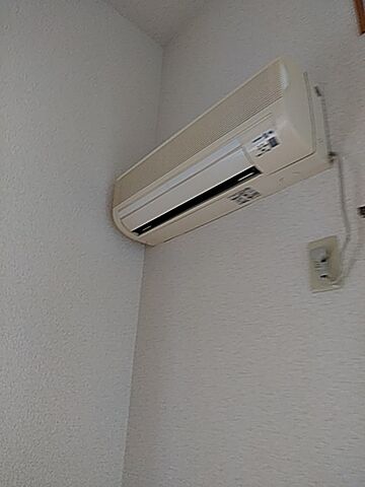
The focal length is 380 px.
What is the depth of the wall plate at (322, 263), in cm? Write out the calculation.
Opposite edges: (323, 237), (326, 290)
Real span: about 12.0 cm
Span in the image = sqrt((326 - 323)^2 + (290 - 237)^2) = 53 px
Depth = focal length * real span / span in the image = 380 * 12.0 / 53 = 86.0 cm
